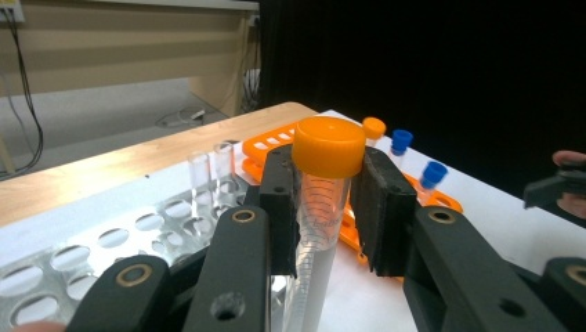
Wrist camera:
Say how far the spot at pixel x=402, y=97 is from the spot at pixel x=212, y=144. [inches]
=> 35.2 inches
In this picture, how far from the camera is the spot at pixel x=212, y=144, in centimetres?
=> 48.2 centimetres
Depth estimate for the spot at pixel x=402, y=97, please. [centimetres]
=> 114.7 centimetres
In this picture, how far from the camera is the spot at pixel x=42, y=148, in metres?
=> 1.339 metres
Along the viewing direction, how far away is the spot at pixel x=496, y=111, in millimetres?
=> 945 millimetres
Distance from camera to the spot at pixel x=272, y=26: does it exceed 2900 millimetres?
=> nope
